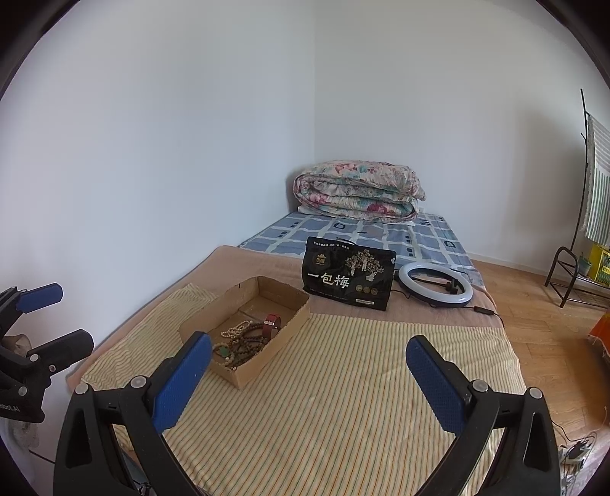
Estimate how far the surface at column 114, row 335 lies from the surface at column 492, row 331 in the physical scene. [millimeters] Roughly is fine. Leave out the unit.
970
Checking: how far is the surface at column 244, row 234 from my camera right now? [millimeters] Roughly is fine. Leave out the unit.
1022
Which of the surface at column 422, row 115 and the surface at column 365, row 249 is at the front, depth-wise?
surface at column 365, row 249
Please tell me the depth of the surface at column 117, row 219 as seen from the camera. [millimeters] Roughly is fine. Leave out the unit.
441
Based on this photo, what's the distance between the surface at column 117, row 219 and the surface at column 365, row 249? [millimeters] Roughly is fine. Leave out the unit.
634
